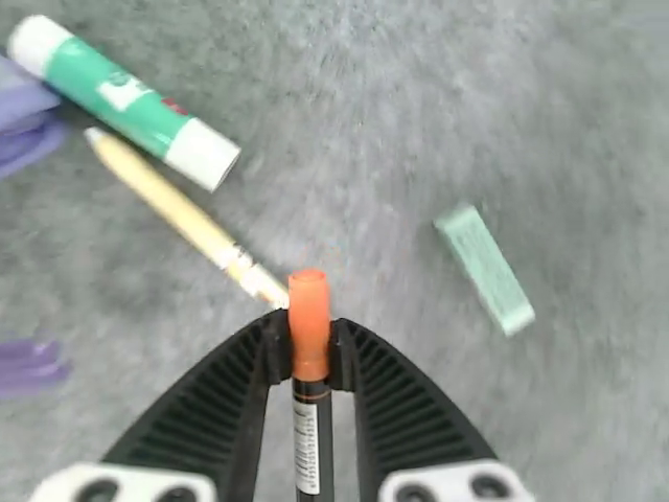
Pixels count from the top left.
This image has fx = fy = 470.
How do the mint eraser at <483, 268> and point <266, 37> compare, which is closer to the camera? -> point <266, 37>
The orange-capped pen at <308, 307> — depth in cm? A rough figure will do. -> Approximately 12 centimeters.
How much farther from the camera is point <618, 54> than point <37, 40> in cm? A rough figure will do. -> 4 centimeters more distance.
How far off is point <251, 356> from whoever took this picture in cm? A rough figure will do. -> The camera is 11 centimeters from point <251, 356>.
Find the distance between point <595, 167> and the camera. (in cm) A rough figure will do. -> Around 22 centimeters.
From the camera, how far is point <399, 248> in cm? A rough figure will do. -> It's 21 centimeters away.
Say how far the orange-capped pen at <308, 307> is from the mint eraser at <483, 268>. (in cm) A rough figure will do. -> Roughly 12 centimeters.
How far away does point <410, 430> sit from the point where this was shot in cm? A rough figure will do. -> Maybe 9 centimeters.
